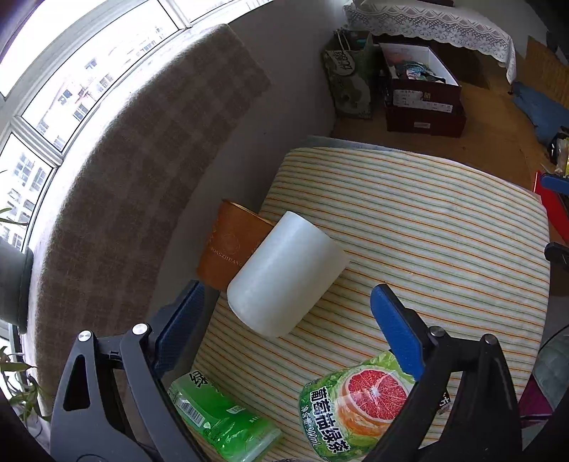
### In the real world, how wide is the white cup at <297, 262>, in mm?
~68 millimetres

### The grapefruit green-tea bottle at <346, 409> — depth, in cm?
~9.7 centimetres

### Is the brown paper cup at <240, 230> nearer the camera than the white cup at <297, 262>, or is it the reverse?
the white cup

